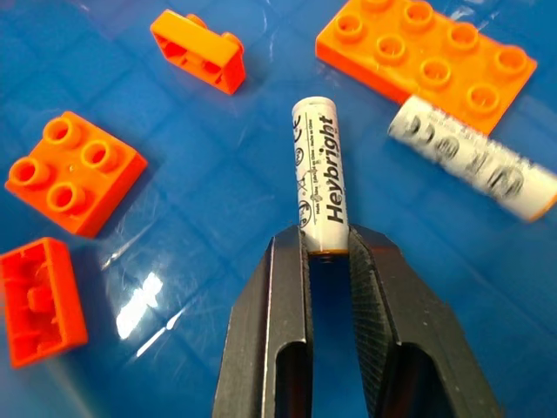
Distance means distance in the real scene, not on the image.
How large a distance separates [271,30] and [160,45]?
0.045 metres

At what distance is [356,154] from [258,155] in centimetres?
3.4

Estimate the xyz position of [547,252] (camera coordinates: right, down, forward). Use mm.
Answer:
(86, 14, 106)

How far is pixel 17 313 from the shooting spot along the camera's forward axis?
0.332ft

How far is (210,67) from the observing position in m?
0.129

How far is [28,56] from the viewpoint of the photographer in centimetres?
14.8

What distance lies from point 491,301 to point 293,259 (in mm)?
71

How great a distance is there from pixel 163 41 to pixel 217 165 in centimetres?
5.4

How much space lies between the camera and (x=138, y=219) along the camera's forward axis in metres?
0.119

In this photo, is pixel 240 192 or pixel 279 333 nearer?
pixel 279 333

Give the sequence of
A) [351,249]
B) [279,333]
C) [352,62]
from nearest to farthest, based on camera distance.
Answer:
[279,333] → [351,249] → [352,62]

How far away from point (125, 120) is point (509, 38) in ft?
0.494

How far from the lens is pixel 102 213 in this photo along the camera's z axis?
11.6 cm

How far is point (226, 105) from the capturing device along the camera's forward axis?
13.1cm

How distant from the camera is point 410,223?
0.112 meters

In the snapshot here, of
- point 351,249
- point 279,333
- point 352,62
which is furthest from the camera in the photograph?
point 352,62

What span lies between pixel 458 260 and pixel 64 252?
0.419 feet

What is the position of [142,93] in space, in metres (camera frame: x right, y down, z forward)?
(-0.053, -0.046, 0.136)

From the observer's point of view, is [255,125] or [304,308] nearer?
[304,308]

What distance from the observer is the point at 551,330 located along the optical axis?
10.1 cm

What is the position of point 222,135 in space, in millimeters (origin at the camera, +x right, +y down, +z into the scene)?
(-19, -27, 127)

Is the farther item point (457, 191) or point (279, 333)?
point (457, 191)

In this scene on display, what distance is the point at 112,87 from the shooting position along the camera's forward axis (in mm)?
139
